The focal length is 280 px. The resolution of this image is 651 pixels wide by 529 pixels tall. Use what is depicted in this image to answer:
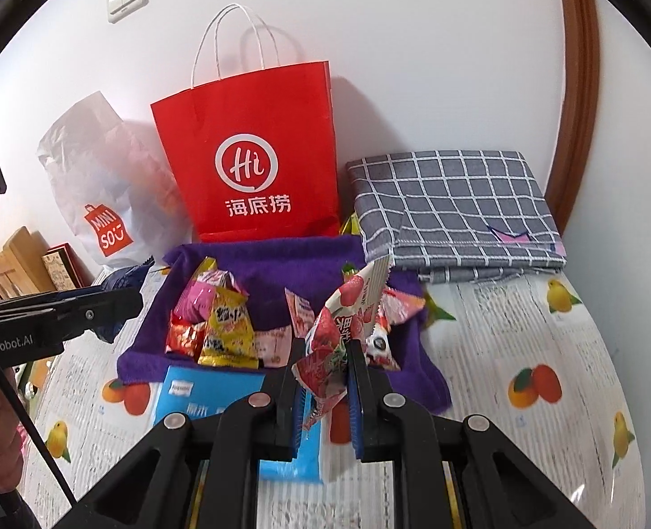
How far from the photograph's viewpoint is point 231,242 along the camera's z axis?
402mm

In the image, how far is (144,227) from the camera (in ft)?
1.171

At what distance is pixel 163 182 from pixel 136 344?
0.835 feet

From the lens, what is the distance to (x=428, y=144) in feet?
1.377

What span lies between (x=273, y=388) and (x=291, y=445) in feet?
0.076

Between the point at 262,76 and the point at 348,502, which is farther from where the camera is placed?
the point at 262,76

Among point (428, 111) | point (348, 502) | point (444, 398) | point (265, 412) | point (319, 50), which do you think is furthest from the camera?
point (428, 111)

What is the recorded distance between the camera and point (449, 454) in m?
0.058

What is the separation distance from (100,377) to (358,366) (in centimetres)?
38.7

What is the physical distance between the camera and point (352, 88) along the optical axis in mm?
365

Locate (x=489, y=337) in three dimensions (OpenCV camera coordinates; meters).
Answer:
(0.195, 0.085, 0.279)

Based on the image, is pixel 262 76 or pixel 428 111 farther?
pixel 428 111

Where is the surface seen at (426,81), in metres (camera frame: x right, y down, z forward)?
(0.158, -0.291, 0.347)

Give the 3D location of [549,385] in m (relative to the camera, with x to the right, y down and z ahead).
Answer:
(0.255, 0.134, 0.214)

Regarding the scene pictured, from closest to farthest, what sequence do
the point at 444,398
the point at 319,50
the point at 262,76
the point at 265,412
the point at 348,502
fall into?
the point at 265,412
the point at 348,502
the point at 444,398
the point at 262,76
the point at 319,50

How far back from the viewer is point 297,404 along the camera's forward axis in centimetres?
7.9

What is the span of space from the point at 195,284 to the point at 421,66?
446mm

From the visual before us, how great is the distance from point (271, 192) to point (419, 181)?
231 mm

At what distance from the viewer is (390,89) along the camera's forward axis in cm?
36.3

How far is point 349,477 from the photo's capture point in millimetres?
189

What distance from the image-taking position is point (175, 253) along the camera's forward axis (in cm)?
39.2

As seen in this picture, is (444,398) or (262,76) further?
(262,76)

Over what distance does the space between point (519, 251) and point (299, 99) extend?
34.4 centimetres
